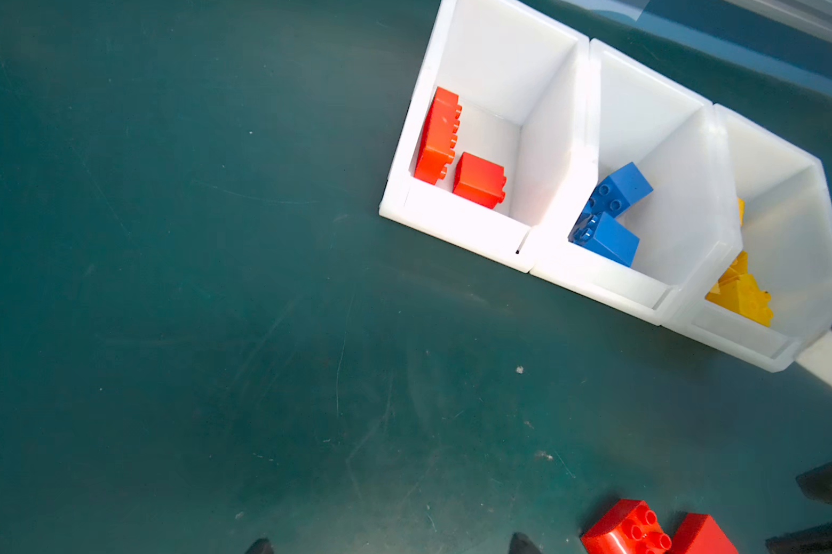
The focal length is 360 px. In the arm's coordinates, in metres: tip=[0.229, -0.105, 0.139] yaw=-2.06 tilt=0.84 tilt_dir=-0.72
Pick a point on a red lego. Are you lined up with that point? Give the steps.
Red lego: pixel (626, 543)
Going straight down, the gripper lands at: (338, 490)
Gap right in the image ≈ 0.186 m
Gap up in the image ≈ -0.032 m
Image right, in the arm's axes = (cos(yaw), sin(yaw)) = (cos(-2.06), sin(-2.06)) = (-0.470, -0.883)
Image up, in the arm's axes = (-sin(yaw), cos(yaw)) = (0.883, -0.470)
Move = gap right * image right + gap up * image up = 0.186 * (-0.470, -0.883) + (-0.032) * (0.883, -0.470) = (-0.116, -0.149) m
Goal = tip + move = (0.229, -0.105) + (-0.116, -0.149) = (0.113, -0.254) m
Distance to move = sqrt((-0.116)^2 + (-0.149)^2) = 0.189 m
Lined up (within 0.02 m)? 0.189 >= 0.02, so no
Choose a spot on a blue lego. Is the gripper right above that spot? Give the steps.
Blue lego: pixel (626, 187)
Going straight down, the gripper lands at: (338, 490)
Gap right in the image ≈ 0.233 m
Gap up in the image ≈ 0.222 m
Image right, in the arm's axes = (cos(yaw), sin(yaw)) = (cos(-2.06), sin(-2.06)) = (-0.470, -0.883)
Image up, in the arm's axes = (-sin(yaw), cos(yaw)) = (0.883, -0.470)
Move = gap right * image right + gap up * image up = 0.233 * (-0.470, -0.883) + 0.222 * (0.883, -0.470) = (0.087, -0.310) m
Goal = tip + move = (0.229, -0.105) + (0.087, -0.310) = (0.316, -0.415) m
Distance to move = sqrt(0.087^2 + (-0.310)^2) = 0.322 m
Lined up (within 0.02 m)? 0.322 >= 0.02, so no
